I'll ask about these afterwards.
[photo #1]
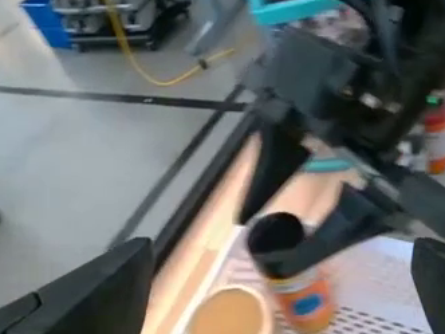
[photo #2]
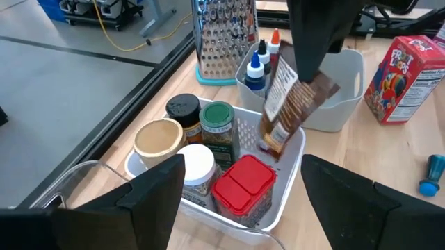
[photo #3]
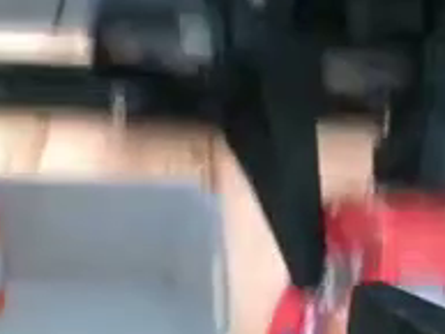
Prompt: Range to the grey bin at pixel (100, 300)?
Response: 48cm

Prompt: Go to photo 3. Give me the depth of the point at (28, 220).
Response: 46cm

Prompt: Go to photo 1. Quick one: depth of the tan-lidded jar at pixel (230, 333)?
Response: 26cm

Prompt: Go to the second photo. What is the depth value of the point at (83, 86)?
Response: 205cm

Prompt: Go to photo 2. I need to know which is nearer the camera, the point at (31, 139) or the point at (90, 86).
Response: The point at (31, 139)

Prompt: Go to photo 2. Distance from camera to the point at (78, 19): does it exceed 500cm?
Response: Nope

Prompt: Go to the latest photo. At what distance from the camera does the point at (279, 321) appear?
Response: 25cm

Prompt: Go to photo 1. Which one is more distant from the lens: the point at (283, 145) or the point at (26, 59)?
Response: The point at (26, 59)

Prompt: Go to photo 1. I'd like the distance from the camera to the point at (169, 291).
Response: 45cm

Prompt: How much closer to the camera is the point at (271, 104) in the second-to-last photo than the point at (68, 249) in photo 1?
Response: 170cm

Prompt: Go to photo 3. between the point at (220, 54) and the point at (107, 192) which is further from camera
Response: The point at (107, 192)

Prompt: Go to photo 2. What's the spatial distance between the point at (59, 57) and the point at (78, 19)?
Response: 75cm

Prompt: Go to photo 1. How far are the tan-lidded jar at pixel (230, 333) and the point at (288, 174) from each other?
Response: 11cm

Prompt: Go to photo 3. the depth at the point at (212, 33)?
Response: 26cm

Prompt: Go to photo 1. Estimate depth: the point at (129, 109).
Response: 263cm

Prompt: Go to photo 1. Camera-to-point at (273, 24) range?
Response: 40cm

